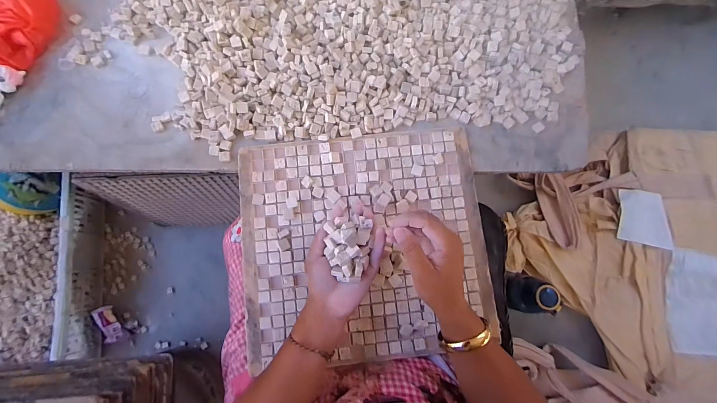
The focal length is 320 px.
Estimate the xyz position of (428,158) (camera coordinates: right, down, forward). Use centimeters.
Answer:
(10.5, -6.6, 49.0)

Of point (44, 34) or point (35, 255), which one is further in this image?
point (35, 255)

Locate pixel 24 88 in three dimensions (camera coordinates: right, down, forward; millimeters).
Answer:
(-537, -183, 522)

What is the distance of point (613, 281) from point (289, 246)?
3.165 feet

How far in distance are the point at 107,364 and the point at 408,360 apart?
0.485 meters

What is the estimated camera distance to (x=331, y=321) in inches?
14.63

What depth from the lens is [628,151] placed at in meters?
1.036

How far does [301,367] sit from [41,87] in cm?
61.0

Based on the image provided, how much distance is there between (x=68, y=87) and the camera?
21.03 inches

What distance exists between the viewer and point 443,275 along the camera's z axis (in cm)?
33.0

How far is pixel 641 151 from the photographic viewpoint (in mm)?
1060

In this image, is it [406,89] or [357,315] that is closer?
[357,315]

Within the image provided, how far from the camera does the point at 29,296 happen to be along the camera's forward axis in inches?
30.86

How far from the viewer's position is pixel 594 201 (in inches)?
38.74

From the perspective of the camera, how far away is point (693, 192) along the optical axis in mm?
1041

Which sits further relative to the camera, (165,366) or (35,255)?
(35,255)

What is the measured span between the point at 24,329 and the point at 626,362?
150.4cm

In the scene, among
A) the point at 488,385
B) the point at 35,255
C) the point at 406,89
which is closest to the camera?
the point at 488,385

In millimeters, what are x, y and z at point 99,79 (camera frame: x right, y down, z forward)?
(-430, -202, 537)

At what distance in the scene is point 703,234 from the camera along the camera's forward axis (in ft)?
3.571

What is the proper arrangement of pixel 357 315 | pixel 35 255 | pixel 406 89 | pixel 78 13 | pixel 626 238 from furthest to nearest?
pixel 626 238 → pixel 35 255 → pixel 78 13 → pixel 406 89 → pixel 357 315

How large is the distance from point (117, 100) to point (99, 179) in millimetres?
234

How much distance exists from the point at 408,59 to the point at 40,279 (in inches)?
39.15
